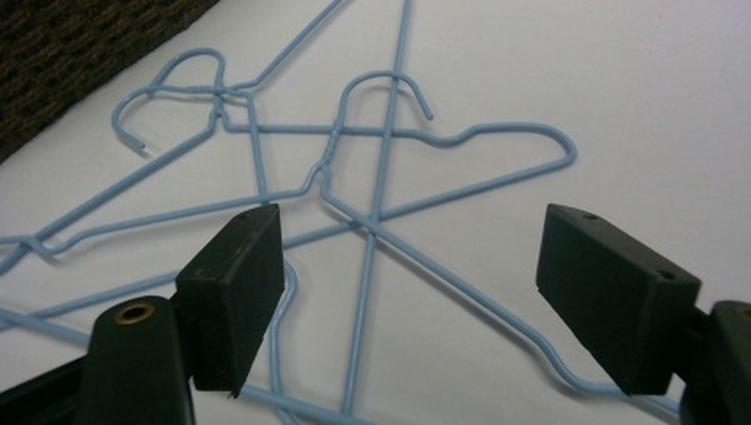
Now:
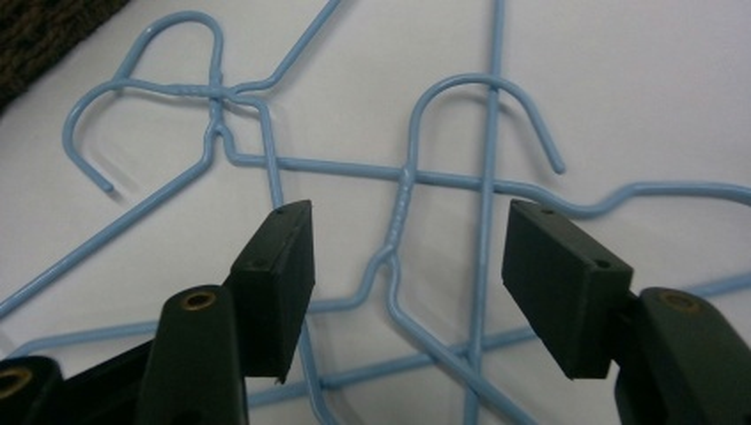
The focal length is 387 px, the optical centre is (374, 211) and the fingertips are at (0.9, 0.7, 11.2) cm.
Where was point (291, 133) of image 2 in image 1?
[267, 113]
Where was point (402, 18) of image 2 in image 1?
[342, 46]
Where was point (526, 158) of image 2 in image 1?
[413, 116]
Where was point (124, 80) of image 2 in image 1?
[156, 86]
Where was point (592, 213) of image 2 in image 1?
[452, 142]
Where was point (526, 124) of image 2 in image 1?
[413, 98]
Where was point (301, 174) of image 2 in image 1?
[273, 135]
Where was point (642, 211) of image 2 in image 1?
[482, 141]
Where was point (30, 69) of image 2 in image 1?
[90, 84]
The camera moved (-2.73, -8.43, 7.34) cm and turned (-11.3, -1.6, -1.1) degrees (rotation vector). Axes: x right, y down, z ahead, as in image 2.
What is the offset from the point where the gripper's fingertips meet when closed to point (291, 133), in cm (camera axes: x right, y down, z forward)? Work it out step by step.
Match in image 1: (267, 113)
Lens distortion: small
Corrected for the turn = (267, 113) rotated by (11.3, 1.6, 1.1) degrees = (274, 25)
Parallax in y = 25 - 133 = -108 px
Pixels from centre = 25 - 211 = -186 px
Depth = (focal length · move down - pixels from centre · move ahead) / parallax = (387 · (-8.43) - (-186) · 7.34) / (-108) = (-3262.41 - (-1365.24)) / (-108) = -1897.17 / (-108) = 17.6 cm
Right of the camera = (x - centre x) · depth / focal length = (291 - 374) · 17.6 / 387 = -3.8 cm
Down from the camera = (y - centre y) · depth / focal length = (133 - 211) · 17.6 / 387 = -3.5 cm
Offset = (right, down, depth) - fingertips = (-3.8, -3.5, 17.6) - (0.9, 0.7, 11.2) = (-4.7, -4.2, 6.4) cm
Is that point where the fingertips would close? no
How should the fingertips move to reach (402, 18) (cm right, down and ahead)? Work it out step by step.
Match in image 1: (342, 46)
Lens distortion: small
Corrected for the turn = (342, 46) rotated by (11.3, 1.6, 1.1) degrees = (354, -54)
Parallax in y = -54 - 18 = -72 px
Pixels from centre = -54 - 211 = -265 px
Depth = (focal length · move down - pixels from centre · move ahead) / parallax = (387 · (-8.43) - (-265) · 7.34) / (-72) = (-3262.41 - (-1945.1)) / (-72) = -1317.31 / (-72) = 18.3 cm
Right of the camera = (x - centre x) · depth / focal length = (402 - 374) · 18.3 / 387 = 1.3 cm
Down from the camera = (y - centre y) · depth / focal length = (18 - 211) · 18.3 / 387 = -9.1 cm
Offset = (right, down, depth) - fingertips = (1.3, -9.1, 18.3) - (0.9, 0.7, 11.2) = (0.4, -9.8, 7.1) cm
Is that point where the fingertips would close? no
